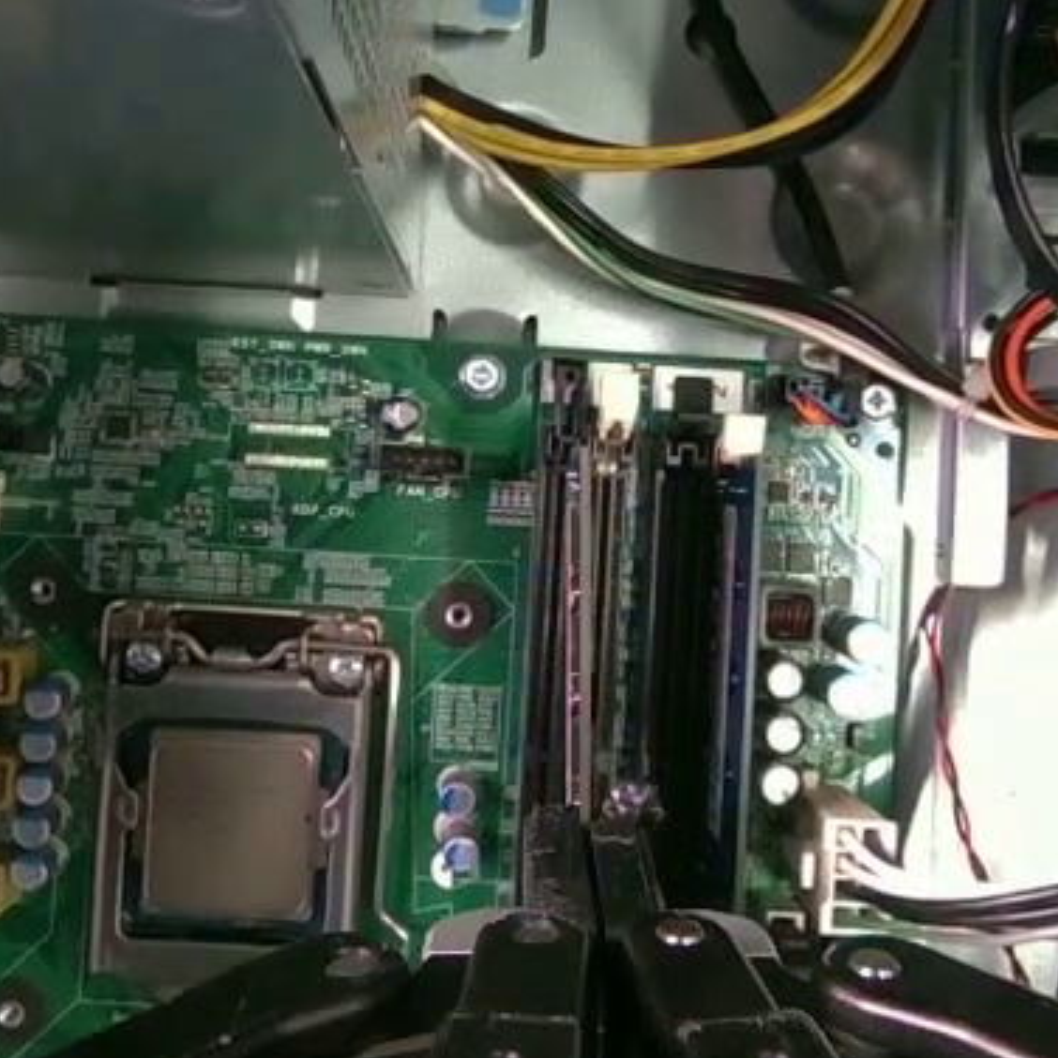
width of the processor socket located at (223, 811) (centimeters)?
About 3.0 cm.
